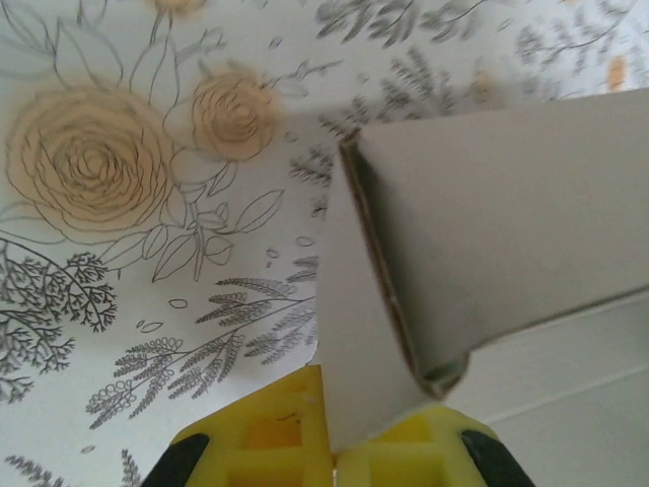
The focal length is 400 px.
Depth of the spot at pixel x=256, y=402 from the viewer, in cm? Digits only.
7.4

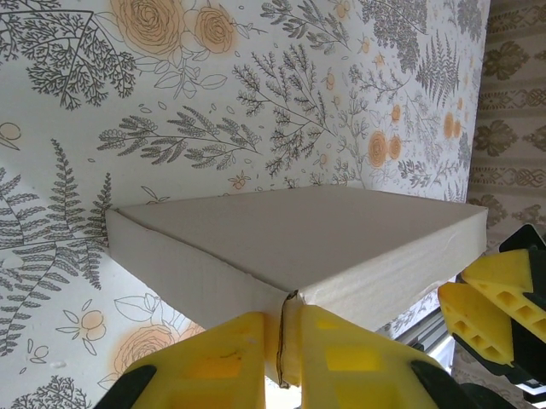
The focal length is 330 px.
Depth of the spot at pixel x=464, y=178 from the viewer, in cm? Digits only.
59.1

